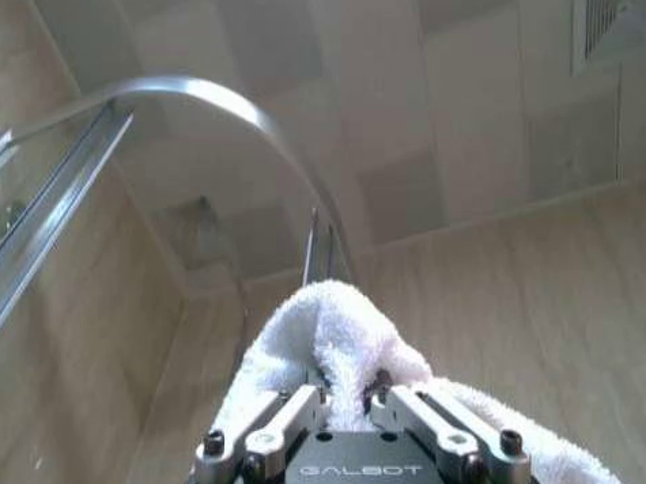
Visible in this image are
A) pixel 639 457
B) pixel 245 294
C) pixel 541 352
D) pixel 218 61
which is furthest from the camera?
pixel 245 294

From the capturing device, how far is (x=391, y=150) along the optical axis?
1.665 metres

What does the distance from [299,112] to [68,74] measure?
2.751 feet

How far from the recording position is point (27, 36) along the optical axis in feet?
4.796

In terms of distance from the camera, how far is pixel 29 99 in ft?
4.696

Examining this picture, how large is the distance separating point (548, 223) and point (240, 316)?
1263mm

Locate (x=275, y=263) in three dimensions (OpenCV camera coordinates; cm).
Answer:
(-20.5, 6.7, 193.6)

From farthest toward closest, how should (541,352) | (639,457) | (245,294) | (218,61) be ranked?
(245,294) > (218,61) > (541,352) > (639,457)

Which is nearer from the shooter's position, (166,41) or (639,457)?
(639,457)

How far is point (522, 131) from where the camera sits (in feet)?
5.252

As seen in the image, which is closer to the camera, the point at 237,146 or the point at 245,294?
the point at 237,146

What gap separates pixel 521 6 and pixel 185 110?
116.3cm

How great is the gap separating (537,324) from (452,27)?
2.555 ft

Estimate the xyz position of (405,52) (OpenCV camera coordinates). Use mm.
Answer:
(282, -482, 1492)

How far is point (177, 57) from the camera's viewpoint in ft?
5.065

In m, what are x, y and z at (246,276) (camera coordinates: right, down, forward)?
(-0.334, 0.113, 1.962)

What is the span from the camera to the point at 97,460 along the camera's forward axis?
1441 mm

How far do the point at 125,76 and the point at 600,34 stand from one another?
161.3 cm

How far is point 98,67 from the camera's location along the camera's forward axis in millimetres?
1572

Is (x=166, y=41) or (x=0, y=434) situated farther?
(x=166, y=41)

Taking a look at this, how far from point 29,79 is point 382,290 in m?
1.346

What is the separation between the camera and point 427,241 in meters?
1.827

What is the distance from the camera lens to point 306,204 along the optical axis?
1.760 m
